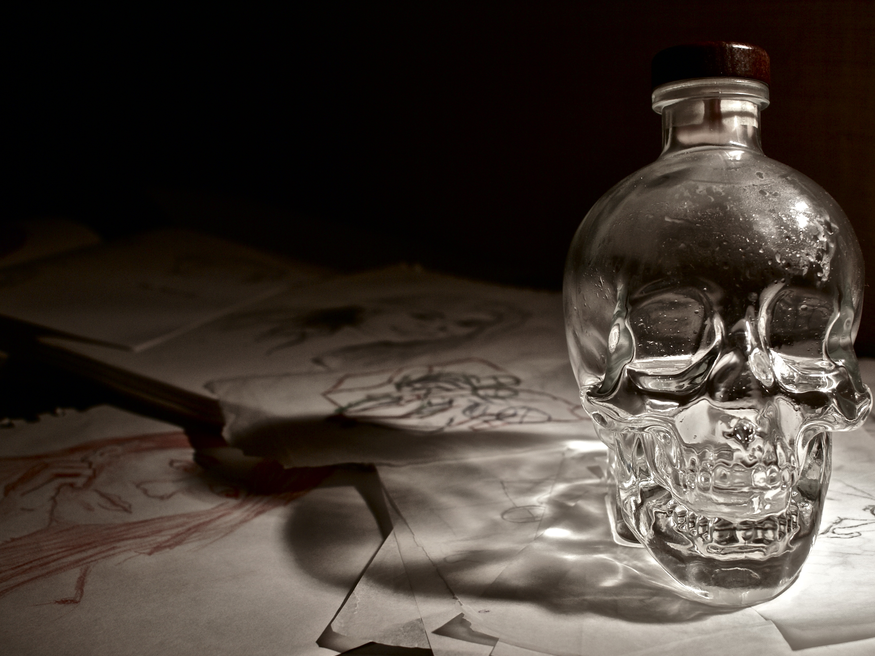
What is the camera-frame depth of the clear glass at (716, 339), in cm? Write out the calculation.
Edge pixels: (710, 76), (736, 606)
Real size parallel to the image plane ≈ 19.0 cm
Size in pixels = √((736 − 710)² + (606 − 76)²) = 531 px
Focal length ≈ 1270 px
Depth = focal length × real size ÷ size in pixels = 1270 × 19.0 ÷ 531 = 45.4 cm
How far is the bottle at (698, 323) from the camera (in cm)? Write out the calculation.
Edge pixels: (698, 42), (730, 605)
Real size parallel to the image plane ≈ 20.2 cm
Size in pixels = √((730 − 698)² + (605 − 42)²) = 564 px
Depth = focal length × real size ÷ size in pixels = 1270 × 20.2 ÷ 564 = 45.5 cm
